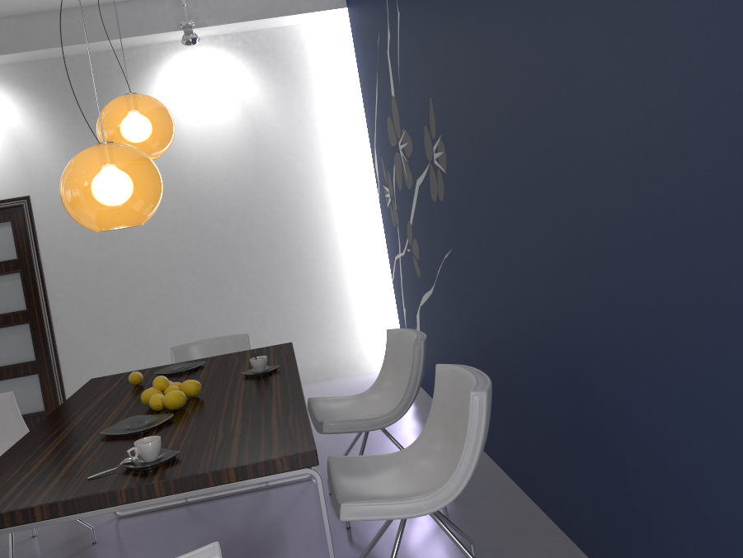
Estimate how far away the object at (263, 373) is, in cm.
340.3
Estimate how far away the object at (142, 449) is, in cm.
225.8
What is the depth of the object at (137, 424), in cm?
274.7
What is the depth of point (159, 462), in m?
2.258
